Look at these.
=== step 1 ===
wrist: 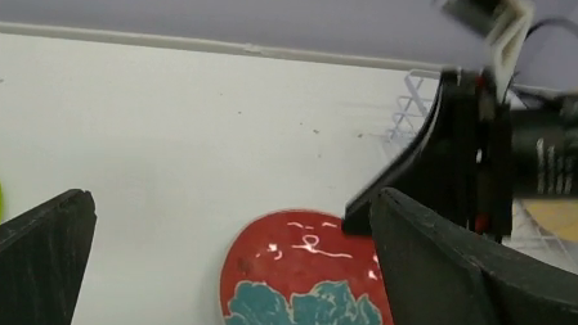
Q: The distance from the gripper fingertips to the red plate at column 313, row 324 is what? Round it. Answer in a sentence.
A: The red plate at column 313, row 324 sits 14 inches from the gripper's fingertips.
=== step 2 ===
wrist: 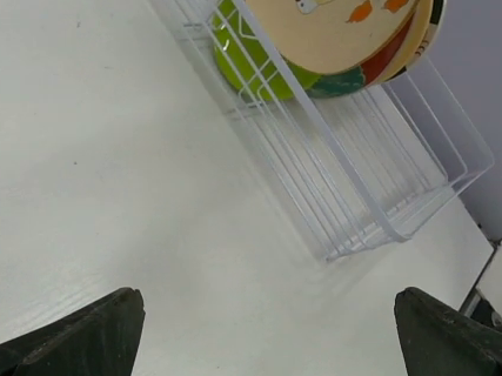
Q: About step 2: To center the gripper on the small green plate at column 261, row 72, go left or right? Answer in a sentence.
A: To center on the small green plate at column 261, row 72, the arm must translate left.
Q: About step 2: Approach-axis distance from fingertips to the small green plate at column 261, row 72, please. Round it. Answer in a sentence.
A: The approach-axis offset between the TCP and the small green plate at column 261, row 72 is 15 inches.
